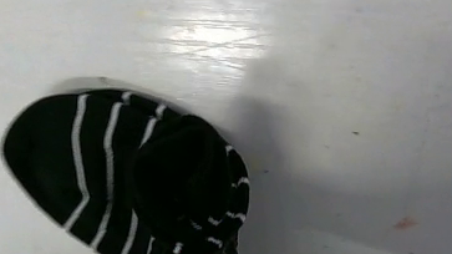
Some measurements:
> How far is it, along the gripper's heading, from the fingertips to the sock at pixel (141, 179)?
10 mm
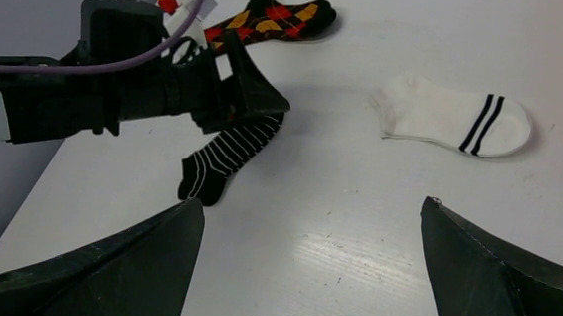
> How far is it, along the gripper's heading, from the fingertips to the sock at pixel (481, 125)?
231 mm
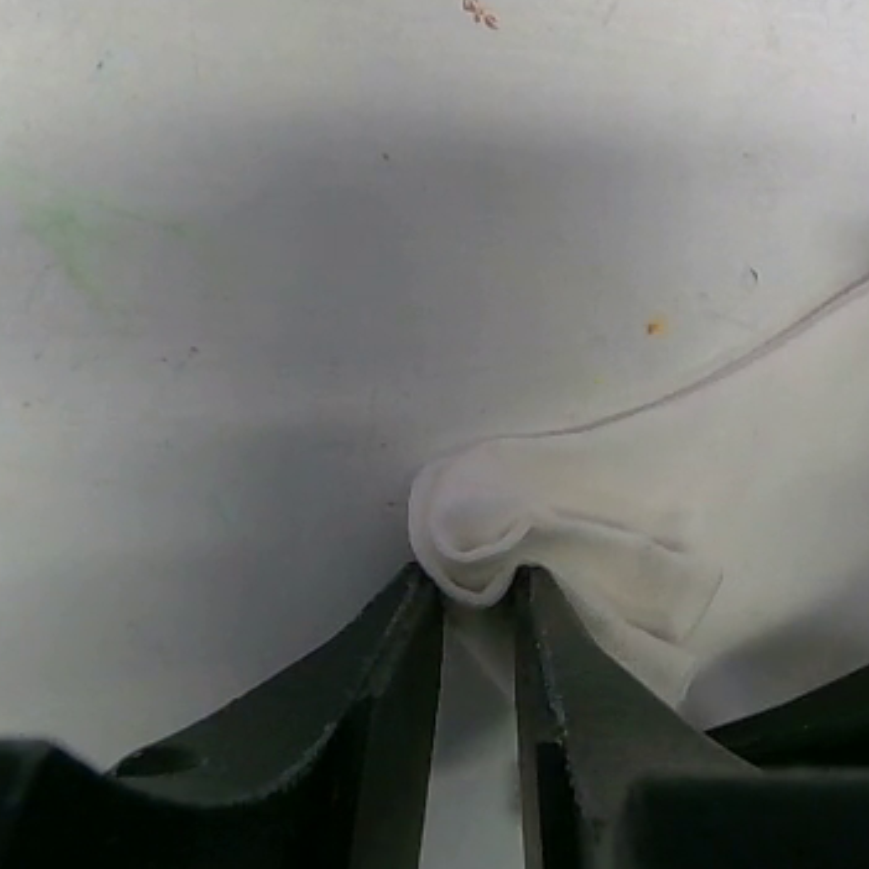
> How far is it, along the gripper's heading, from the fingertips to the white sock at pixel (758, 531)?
27 mm
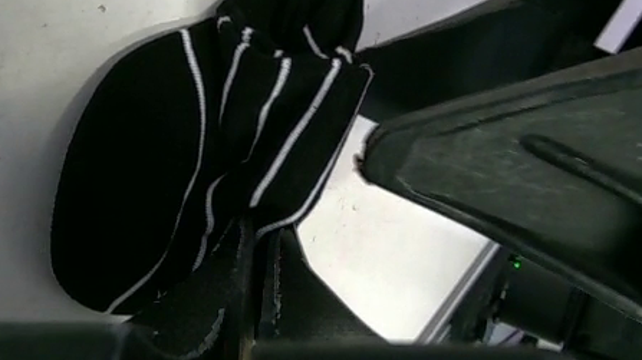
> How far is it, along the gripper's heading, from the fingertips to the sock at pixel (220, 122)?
15 mm
